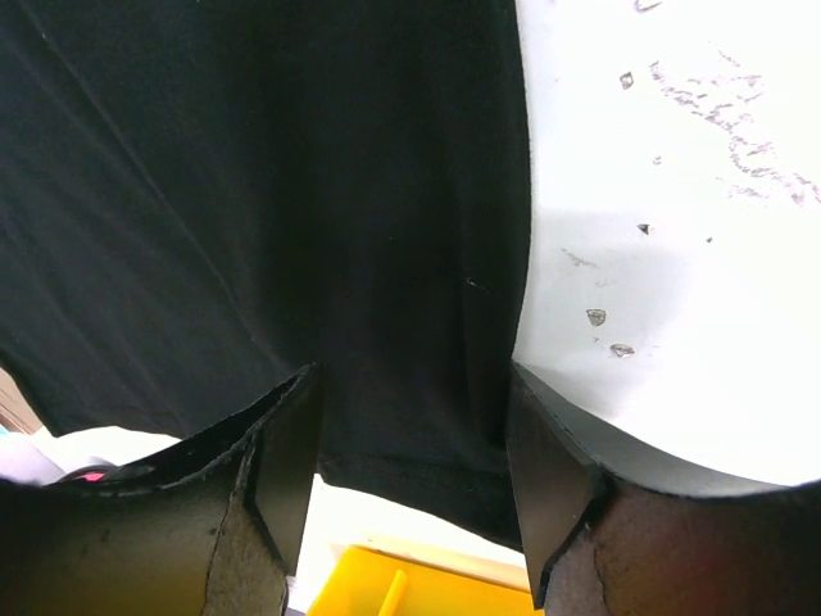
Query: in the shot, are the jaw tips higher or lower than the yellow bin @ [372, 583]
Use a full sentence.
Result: The jaw tips are higher in the shot.
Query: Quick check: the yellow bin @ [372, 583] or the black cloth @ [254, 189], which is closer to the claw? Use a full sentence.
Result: Between the yellow bin and the black cloth, my fingertips are closest to the black cloth.
